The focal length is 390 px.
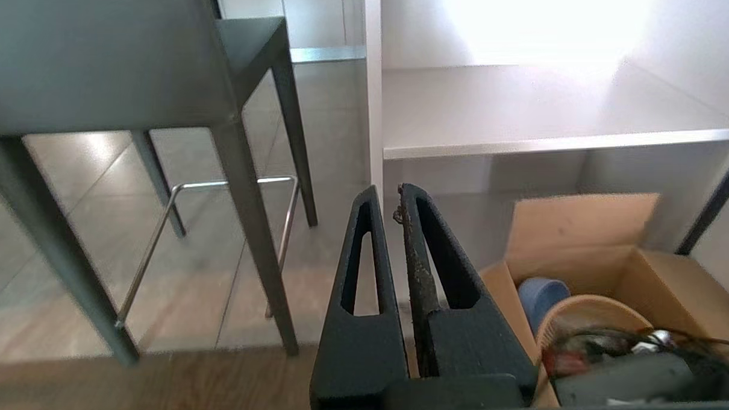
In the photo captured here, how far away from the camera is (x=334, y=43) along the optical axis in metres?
2.096

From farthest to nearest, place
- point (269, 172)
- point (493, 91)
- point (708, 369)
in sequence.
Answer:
1. point (269, 172)
2. point (493, 91)
3. point (708, 369)

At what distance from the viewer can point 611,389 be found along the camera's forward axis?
527mm

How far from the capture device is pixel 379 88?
519 millimetres

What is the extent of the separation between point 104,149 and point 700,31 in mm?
1846

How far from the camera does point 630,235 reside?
27.23 inches

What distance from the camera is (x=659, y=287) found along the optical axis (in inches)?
25.86

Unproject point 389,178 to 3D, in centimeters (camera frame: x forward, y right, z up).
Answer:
(101.8, 6.6, 6.8)

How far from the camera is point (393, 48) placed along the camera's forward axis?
2.644ft

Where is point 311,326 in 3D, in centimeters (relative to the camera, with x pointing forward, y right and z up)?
(87.9, -11.8, -27.5)

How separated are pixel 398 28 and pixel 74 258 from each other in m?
0.731

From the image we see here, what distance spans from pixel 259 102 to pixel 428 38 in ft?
3.989

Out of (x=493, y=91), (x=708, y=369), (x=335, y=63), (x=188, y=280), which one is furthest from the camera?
(x=335, y=63)

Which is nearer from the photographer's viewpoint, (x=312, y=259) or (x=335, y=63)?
(x=312, y=259)

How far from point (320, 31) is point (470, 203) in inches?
58.10

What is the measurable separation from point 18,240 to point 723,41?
1.723 meters

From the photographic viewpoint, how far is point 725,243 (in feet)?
2.139

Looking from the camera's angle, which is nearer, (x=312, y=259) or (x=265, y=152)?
(x=312, y=259)

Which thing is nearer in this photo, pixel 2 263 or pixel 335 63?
pixel 2 263

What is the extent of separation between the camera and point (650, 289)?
2.217 ft

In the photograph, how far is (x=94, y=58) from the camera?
447mm

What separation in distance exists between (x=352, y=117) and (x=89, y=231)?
104.0 cm

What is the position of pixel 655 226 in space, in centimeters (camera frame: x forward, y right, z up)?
(77.8, 59.0, -4.3)
